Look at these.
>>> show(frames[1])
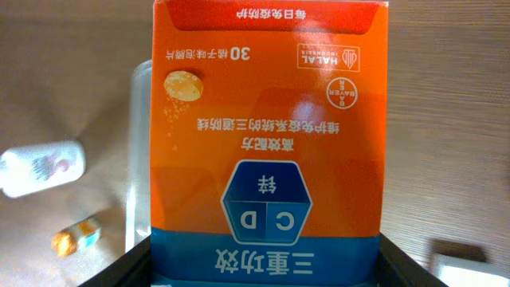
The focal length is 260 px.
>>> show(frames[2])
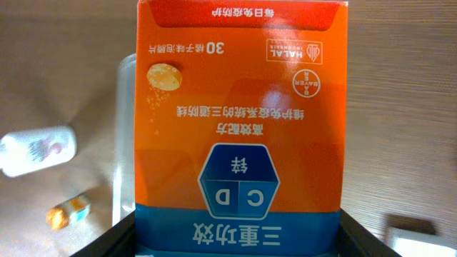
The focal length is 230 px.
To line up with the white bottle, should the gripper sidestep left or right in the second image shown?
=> left
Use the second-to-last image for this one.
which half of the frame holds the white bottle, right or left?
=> left
